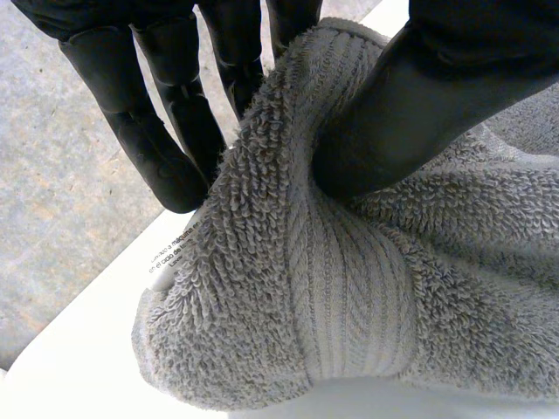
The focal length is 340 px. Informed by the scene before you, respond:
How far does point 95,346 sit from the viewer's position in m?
0.469

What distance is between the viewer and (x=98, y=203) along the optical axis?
646 millimetres

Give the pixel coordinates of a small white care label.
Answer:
[169, 252]

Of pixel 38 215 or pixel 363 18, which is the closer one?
pixel 38 215

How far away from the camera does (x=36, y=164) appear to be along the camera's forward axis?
1.929 ft

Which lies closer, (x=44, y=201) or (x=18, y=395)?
(x=18, y=395)

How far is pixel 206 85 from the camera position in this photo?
70.3 cm

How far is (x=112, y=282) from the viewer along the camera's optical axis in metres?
0.603

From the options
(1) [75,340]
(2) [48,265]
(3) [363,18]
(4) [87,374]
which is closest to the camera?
(4) [87,374]

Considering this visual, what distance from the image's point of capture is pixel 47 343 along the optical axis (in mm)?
579

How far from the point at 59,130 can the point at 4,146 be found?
0.277 feet

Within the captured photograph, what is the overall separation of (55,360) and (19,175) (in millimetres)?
312

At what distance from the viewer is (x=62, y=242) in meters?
0.629

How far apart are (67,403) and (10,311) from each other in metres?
0.309

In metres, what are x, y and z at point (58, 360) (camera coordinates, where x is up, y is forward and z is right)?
(-0.222, 0.509, -0.333)

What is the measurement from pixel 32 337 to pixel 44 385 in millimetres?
205

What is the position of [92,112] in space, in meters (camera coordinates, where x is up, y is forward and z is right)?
(0.181, 0.615, -0.340)

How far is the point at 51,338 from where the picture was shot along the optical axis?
0.585 m
